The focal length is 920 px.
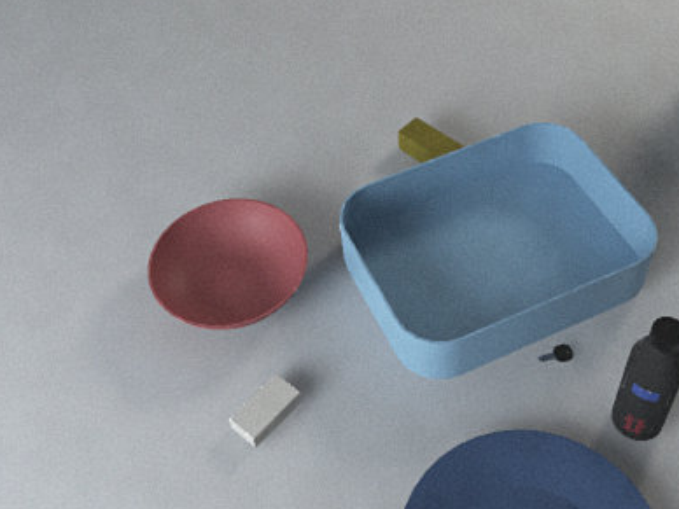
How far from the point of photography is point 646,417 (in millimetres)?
881

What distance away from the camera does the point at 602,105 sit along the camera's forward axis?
1208 mm

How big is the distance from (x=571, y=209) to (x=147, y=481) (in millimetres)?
575

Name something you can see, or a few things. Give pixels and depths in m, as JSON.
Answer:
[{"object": "bottle", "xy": [651, 380], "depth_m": 0.831}, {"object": "bowl", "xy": [228, 263], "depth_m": 1.090}, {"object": "bin", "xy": [494, 247], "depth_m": 1.076}, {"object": "block", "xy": [424, 140], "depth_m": 1.150}]

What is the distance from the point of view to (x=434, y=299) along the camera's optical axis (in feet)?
3.403

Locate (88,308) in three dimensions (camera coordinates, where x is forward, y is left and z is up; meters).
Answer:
(1.070, 0.290, -0.062)

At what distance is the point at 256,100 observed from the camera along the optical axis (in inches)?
49.76

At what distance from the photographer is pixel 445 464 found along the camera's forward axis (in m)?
0.901

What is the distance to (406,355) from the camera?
97.1 cm

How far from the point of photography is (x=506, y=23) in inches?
52.16

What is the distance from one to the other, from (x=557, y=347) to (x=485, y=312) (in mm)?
87

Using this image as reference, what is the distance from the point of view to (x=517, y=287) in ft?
3.408

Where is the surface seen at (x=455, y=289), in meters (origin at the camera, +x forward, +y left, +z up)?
(1.044, -0.132, -0.040)
